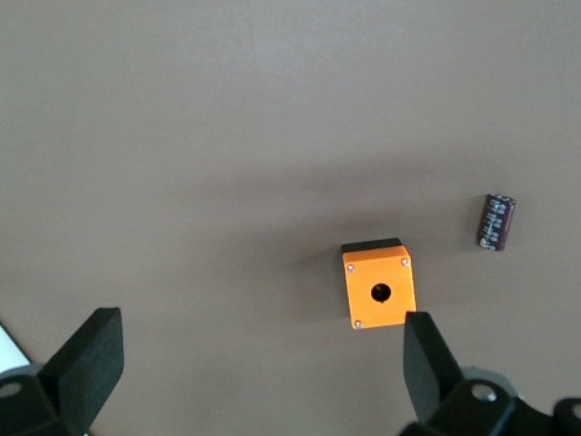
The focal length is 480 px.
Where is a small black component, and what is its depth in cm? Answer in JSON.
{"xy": [495, 222], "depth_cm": 54.8}
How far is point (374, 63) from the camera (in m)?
0.551
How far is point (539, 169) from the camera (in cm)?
56.3
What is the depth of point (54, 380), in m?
0.116
